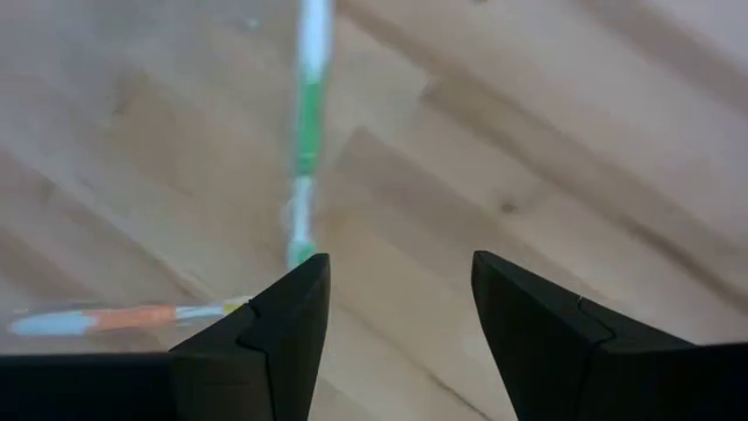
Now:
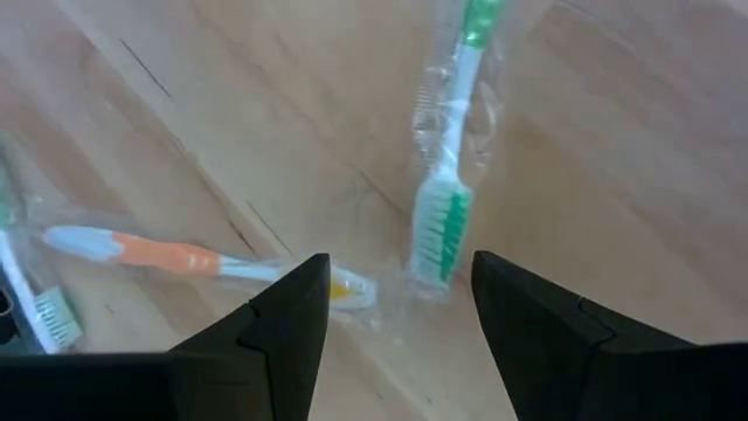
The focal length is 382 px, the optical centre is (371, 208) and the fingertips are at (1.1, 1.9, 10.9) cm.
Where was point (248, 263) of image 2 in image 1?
[196, 307]
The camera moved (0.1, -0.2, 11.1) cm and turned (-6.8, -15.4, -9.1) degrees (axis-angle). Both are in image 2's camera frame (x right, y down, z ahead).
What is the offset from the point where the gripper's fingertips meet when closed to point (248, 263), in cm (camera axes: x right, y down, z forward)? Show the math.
Same point in image 1: (196, 307)
Lens distortion: small
Without the rotation = (196, 307) rotated by (6.8, 15.4, 9.1) degrees = (302, 236)
Shift in x = 302 - 248 = 54 px
Pixels from centre = 302 - 371 = -69 px
Depth = (focal length * move right - pixels from centre * move ahead) / shift = (382 * 0.1 - (-69) * 11.1) / 54 = (38.2 - (-765.9)) / 54 = 804.1 / 54 = 14.9 cm
Right of the camera = (x - centre x) * depth / focal length = (248 - 371) * 14.9 / 382 = -4.8 cm
Down from the camera = (y - centre y) * depth / focal length = (263 - 208) * 14.9 / 382 = 2.1 cm
Offset = (right, down, depth) - fingertips = (-4.8, 2.1, 14.9) - (1.1, 1.9, 10.9) = (-5.9, 0.2, 4.0) cm
Is that point where the fingertips would close? no
